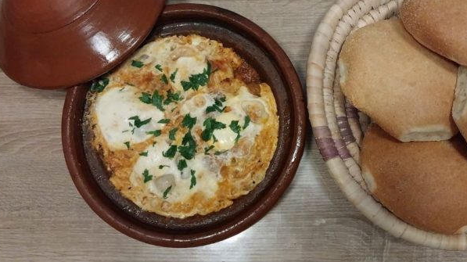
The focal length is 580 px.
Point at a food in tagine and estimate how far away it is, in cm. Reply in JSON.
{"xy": [184, 127], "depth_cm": 61.3}
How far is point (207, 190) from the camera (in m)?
0.607
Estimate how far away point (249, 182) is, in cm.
61.0
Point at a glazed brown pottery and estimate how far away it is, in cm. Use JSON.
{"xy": [242, 206], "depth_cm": 60.5}
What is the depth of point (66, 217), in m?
0.670
